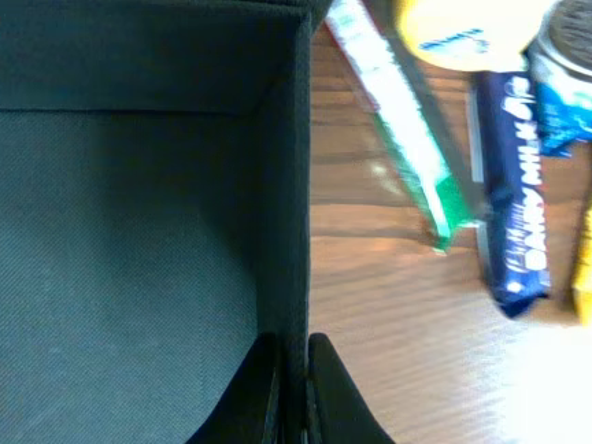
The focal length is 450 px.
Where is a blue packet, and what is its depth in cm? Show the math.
Position in the image: (507, 158)
Opposite edges: (500, 72), (517, 314)
Apparent size = sqrt((517 - 500)^2 + (314 - 72)^2) = 243 px
Actual size ≈ 12.1 cm
Distance = focal length * actual size / apparent size = 450 * 12.1 / 243 = 22.4 cm
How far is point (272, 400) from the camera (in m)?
0.07
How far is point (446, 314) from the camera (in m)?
0.22
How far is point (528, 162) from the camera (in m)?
0.22
